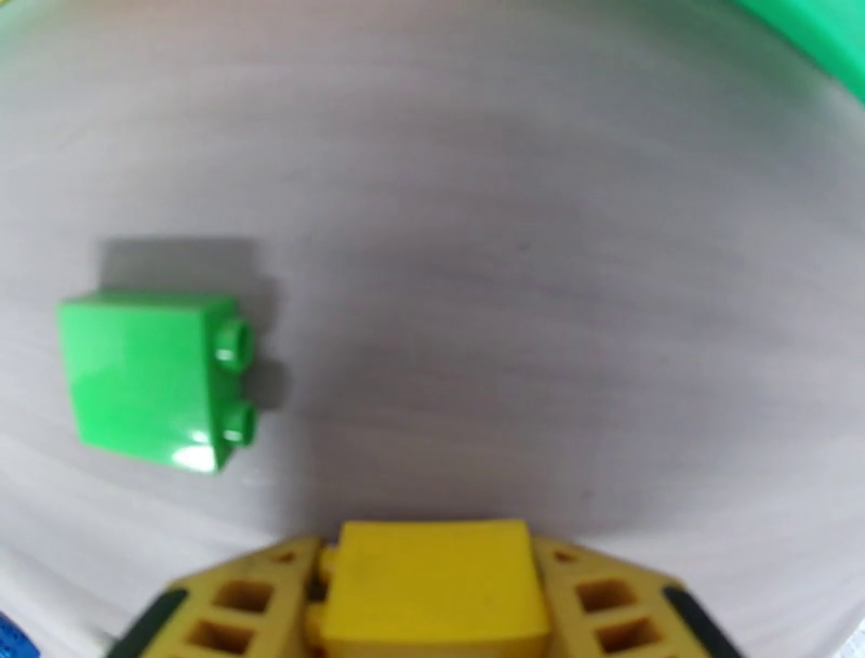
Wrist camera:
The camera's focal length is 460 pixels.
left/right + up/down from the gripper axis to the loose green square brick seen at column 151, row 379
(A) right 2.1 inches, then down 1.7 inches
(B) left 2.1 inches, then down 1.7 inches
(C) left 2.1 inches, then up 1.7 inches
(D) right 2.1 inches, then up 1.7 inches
C
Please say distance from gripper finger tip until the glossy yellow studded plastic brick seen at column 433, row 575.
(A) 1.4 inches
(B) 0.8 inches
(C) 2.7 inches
B
